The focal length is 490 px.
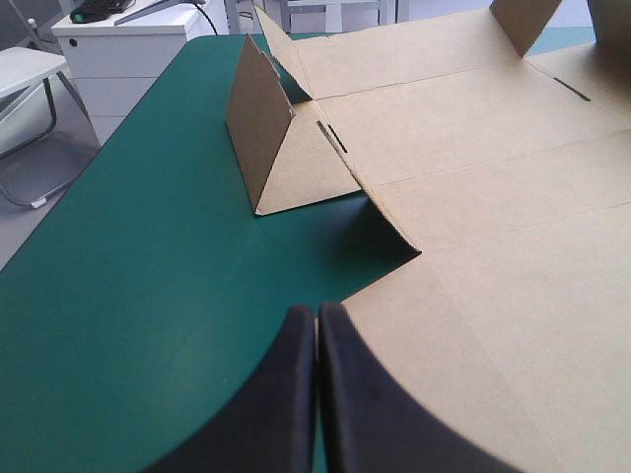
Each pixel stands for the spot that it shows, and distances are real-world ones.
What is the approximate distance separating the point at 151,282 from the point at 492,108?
1.310ft

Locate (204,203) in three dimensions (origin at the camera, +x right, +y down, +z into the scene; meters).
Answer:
(-0.097, -0.008, 0.443)

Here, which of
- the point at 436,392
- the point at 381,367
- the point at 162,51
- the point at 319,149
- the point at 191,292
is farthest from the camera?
the point at 162,51

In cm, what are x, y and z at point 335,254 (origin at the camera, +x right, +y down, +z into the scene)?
(1.9, 3.4, 38.6)

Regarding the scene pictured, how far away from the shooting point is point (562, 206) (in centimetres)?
41.5

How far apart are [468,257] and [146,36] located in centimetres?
159.7

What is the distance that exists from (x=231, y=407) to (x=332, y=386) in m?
0.02

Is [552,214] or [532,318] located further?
[552,214]

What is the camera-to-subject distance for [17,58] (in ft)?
7.01

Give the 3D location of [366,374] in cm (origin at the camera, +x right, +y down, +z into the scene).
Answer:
(0.9, 2.8, 8.4)

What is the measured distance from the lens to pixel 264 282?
1.205ft

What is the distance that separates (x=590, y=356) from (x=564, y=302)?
0.04 metres

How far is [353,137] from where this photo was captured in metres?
0.51

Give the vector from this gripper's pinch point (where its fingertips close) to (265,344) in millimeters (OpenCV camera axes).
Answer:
(-32, 57, 206)

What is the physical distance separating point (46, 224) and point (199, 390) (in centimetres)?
23.1

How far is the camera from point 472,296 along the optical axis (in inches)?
13.72

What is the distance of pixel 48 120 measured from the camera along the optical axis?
8.606 ft

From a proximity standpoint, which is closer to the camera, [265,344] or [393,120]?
[265,344]

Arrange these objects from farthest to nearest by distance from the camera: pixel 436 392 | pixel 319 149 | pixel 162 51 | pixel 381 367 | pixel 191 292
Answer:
1. pixel 162 51
2. pixel 319 149
3. pixel 191 292
4. pixel 436 392
5. pixel 381 367

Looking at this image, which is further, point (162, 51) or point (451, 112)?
point (162, 51)

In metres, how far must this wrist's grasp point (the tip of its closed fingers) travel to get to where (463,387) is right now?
0.21

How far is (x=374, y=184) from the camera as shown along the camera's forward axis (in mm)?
451

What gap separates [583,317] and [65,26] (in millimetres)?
1852

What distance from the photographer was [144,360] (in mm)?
322

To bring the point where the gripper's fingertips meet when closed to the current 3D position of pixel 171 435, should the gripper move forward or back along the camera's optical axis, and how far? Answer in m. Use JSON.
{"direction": "forward", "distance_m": 0.164}

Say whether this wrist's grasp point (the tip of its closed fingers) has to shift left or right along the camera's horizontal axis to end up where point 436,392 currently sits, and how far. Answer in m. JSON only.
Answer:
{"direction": "right", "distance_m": 0.074}

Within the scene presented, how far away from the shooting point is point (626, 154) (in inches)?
18.31
